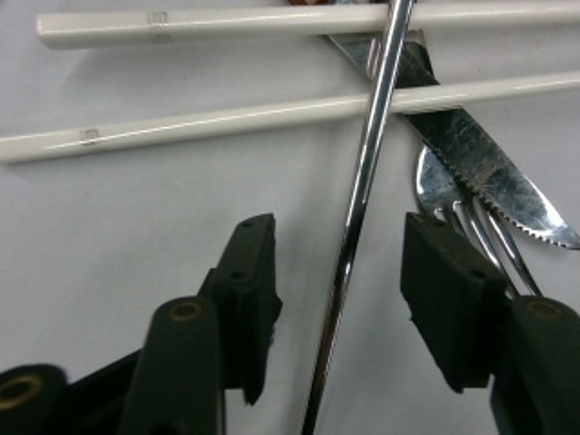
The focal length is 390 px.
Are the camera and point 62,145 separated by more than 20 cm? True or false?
false
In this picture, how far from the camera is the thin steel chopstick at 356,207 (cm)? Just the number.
10.8
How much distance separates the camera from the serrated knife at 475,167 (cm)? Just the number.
11.6
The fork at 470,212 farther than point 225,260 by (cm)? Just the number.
4.1
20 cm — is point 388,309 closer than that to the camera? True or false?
true
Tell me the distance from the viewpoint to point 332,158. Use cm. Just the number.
12.1
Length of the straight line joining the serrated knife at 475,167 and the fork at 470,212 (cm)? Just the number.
1.4
